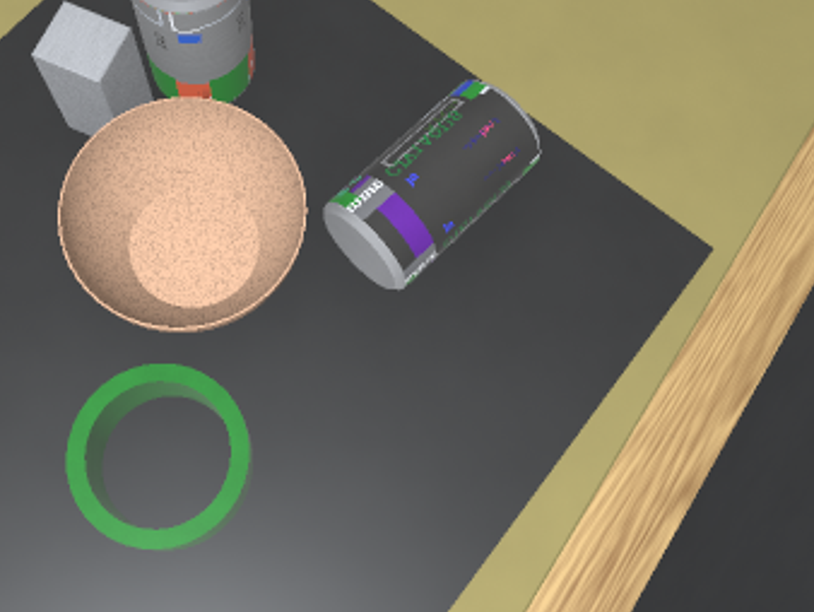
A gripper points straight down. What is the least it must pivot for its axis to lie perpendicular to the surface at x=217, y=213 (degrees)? roughly 0 degrees
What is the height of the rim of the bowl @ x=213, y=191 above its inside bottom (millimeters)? roughly 63 mm
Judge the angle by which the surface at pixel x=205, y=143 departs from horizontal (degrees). roughly 63 degrees
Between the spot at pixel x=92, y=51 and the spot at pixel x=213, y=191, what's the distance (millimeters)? roughly 118 mm
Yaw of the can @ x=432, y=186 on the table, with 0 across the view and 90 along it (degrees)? roughly 45 degrees
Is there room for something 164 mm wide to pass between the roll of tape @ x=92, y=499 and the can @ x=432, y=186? no
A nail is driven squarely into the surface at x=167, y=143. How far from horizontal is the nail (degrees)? roughly 26 degrees
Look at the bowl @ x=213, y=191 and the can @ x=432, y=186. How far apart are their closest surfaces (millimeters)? roughly 15 mm
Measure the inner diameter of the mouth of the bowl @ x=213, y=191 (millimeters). roughly 133 mm
